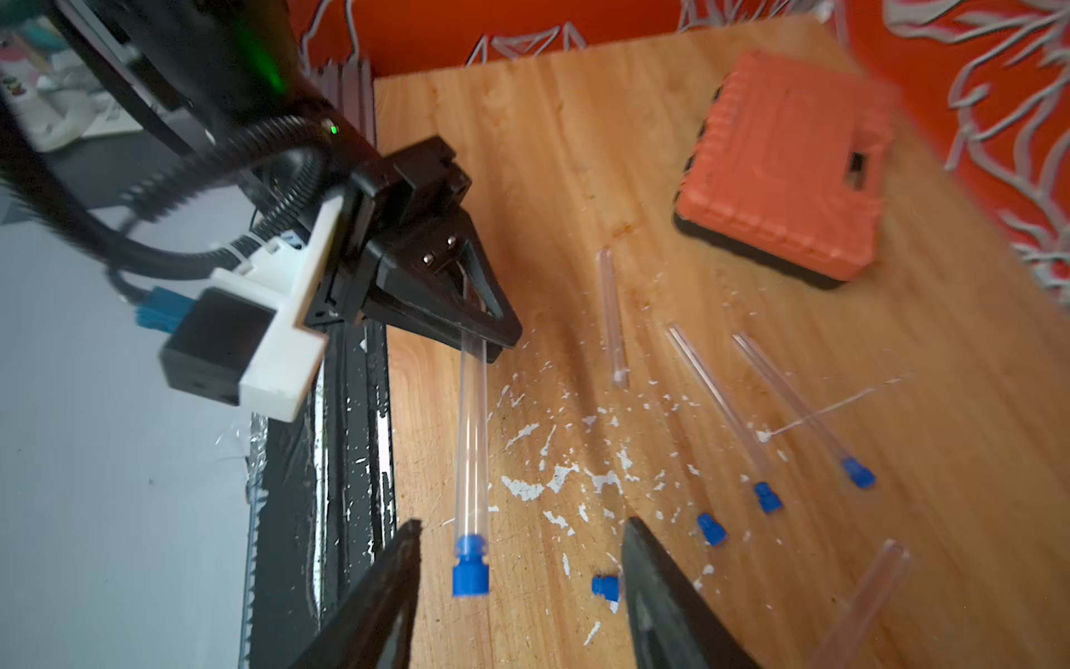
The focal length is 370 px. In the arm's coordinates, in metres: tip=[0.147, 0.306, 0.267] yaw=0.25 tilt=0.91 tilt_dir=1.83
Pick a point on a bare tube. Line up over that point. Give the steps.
Bare tube: pixel (613, 316)
Spot straight below the gripper: (527, 525)
Gap right in the picture ≈ 0.091 m
Gap up in the picture ≈ 0.188 m
Picture right, in the arm's axes = (cos(yaw), sin(yaw)) = (cos(0.25), sin(0.25)) = (0.969, 0.247)
Picture up, in the arm's axes = (-sin(yaw), cos(yaw)) = (-0.247, 0.969)
Move = gap right * picture right + gap up * picture up = 0.091 * (0.969, 0.247) + 0.188 * (-0.247, 0.969) = (0.042, 0.205) m
New position = tip + move = (0.147, 0.306) + (0.042, 0.205) = (0.189, 0.511) m
Distance to move = sqrt(0.042^2 + 0.205^2) = 0.209 m
Already lined up (within 0.02 m)? 0.209 >= 0.02, so no
